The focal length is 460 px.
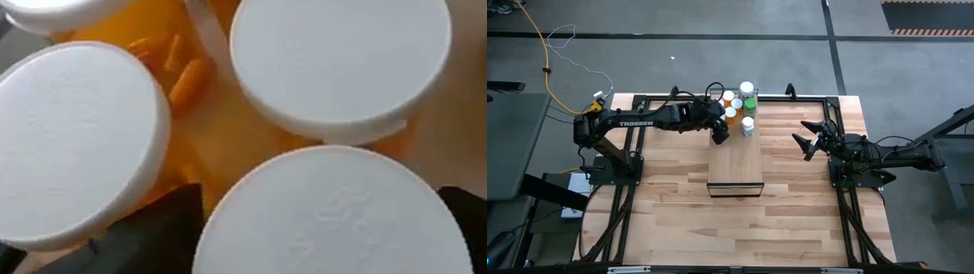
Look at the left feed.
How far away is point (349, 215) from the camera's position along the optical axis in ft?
0.238

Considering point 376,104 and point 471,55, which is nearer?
point 376,104

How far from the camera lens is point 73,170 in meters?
0.091

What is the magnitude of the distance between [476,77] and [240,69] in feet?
0.316

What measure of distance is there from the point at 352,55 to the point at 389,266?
40 mm

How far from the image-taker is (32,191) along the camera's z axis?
0.089 metres

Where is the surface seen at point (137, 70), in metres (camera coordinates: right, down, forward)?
(-0.022, -0.014, 0.096)

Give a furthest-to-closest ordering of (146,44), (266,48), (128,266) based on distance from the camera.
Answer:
(146,44) → (266,48) → (128,266)

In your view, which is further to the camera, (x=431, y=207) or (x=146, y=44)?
(x=146, y=44)

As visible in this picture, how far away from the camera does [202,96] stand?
6.53 inches

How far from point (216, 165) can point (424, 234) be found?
9.5cm

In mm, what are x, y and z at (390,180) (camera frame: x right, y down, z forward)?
(24, 7, 73)

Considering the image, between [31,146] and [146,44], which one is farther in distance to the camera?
[146,44]

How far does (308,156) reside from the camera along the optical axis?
0.078 metres

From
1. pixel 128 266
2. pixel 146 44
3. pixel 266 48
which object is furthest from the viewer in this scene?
pixel 146 44

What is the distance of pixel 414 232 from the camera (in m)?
0.069

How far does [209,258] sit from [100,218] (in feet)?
0.075

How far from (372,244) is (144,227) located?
39 millimetres

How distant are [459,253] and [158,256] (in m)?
0.049

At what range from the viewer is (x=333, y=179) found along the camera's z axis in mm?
76

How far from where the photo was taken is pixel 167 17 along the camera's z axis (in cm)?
13.0

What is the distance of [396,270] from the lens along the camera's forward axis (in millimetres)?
68

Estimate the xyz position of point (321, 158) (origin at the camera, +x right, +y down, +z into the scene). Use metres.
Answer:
(0.014, 0.004, 0.078)
